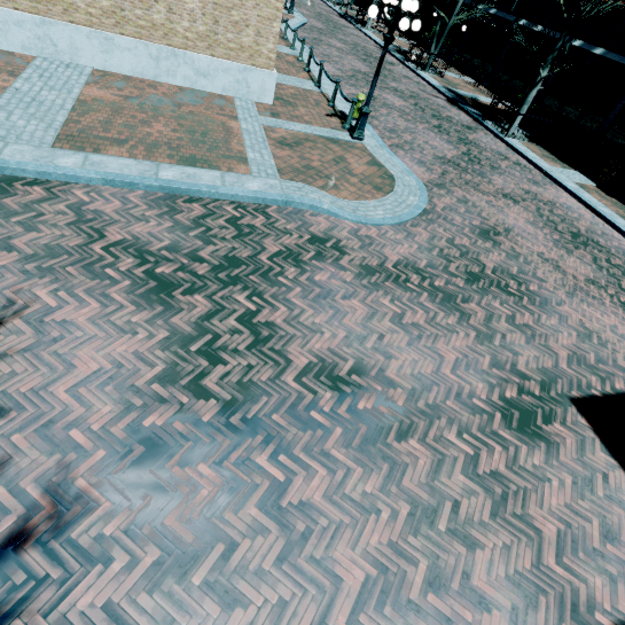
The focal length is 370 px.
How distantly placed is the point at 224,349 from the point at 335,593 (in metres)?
2.93

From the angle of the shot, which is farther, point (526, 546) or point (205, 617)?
point (526, 546)

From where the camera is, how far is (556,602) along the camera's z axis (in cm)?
366

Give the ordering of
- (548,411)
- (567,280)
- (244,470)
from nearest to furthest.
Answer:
(244,470) → (548,411) → (567,280)

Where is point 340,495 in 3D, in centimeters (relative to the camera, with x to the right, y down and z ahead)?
(29, 196, 386)

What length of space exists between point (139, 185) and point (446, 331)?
6.12 meters

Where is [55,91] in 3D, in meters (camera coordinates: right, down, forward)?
(-5.89, -5.06, 8.52)

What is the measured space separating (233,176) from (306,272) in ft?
10.0

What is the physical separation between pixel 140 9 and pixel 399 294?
9979mm

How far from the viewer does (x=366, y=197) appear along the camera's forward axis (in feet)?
29.7

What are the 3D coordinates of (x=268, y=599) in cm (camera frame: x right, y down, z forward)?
(-38, 247, 309)

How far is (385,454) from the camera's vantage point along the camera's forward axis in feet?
14.2

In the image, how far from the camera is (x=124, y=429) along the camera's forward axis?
3.78 meters

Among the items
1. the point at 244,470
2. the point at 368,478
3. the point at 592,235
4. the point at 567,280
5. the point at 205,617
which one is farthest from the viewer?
the point at 592,235

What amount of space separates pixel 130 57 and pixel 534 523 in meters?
13.4

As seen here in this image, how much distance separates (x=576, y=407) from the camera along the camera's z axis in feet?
18.9

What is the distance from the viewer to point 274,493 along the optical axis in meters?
3.71

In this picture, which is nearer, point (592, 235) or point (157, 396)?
point (157, 396)

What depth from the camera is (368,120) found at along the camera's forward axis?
13.6 metres

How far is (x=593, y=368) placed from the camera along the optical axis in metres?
6.58

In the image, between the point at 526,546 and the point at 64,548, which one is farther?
the point at 526,546

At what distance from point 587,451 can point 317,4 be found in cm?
4423

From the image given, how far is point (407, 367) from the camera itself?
17.8 feet
